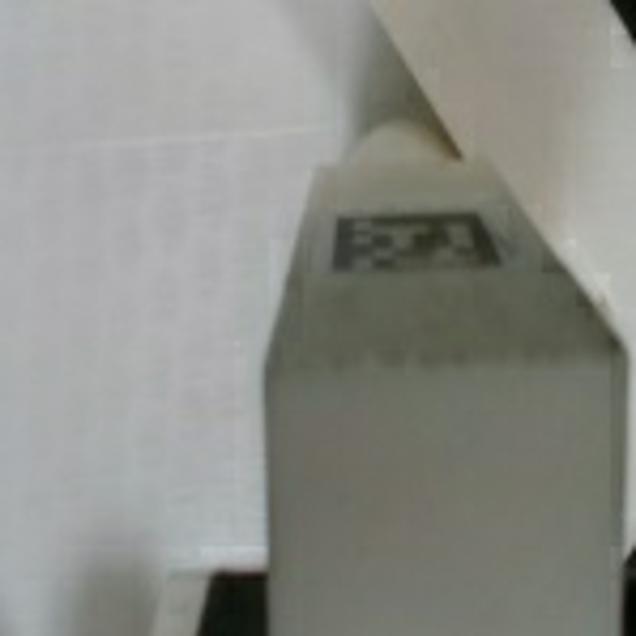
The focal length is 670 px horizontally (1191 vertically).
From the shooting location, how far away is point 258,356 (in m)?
0.156

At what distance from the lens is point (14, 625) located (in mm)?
178

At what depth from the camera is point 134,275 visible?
158 mm

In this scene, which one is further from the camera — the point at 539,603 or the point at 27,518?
the point at 27,518

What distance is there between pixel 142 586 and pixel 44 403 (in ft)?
0.111

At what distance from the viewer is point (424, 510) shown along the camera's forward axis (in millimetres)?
59

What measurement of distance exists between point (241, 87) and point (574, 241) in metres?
0.073

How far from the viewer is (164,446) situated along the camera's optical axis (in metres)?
0.163

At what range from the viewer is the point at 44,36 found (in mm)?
153

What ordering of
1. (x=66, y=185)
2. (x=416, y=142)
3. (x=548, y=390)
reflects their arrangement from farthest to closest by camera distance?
(x=66, y=185) > (x=416, y=142) > (x=548, y=390)

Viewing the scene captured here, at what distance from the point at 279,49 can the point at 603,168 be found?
68 mm

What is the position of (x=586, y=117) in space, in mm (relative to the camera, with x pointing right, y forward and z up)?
(46, 110, 19)

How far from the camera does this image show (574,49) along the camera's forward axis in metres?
0.109

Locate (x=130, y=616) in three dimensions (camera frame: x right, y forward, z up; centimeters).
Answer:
(-4.5, 17.2, -4.1)

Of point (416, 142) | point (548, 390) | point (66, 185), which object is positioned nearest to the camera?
point (548, 390)

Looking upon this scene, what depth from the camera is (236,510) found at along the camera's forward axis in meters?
0.163

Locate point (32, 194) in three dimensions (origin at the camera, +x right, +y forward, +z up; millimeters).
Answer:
(-65, 160, 16)

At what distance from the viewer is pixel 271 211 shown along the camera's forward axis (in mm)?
150

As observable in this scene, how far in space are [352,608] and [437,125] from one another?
0.295 feet

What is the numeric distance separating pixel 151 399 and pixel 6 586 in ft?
0.159

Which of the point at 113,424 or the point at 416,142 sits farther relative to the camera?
the point at 113,424

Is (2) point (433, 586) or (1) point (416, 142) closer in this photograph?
(2) point (433, 586)

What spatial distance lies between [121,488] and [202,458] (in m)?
0.021
